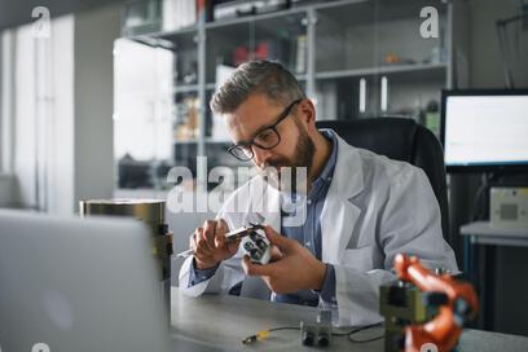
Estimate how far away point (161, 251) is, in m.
0.76
